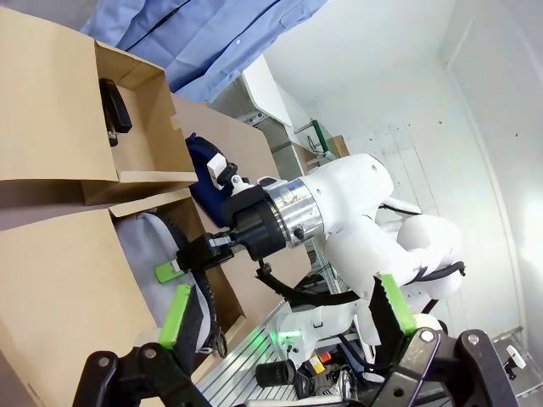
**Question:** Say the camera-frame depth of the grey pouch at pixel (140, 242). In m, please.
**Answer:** ~0.39 m

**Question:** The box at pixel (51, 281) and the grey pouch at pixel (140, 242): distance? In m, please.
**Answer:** ~0.18 m

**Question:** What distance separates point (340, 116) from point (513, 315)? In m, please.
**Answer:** ~3.12 m

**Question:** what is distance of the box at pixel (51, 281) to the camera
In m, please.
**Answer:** ~0.21 m

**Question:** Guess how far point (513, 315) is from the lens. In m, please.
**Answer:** ~2.62 m

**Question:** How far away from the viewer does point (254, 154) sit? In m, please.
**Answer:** ~1.05 m

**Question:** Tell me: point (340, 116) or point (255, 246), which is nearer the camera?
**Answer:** Point (255, 246)

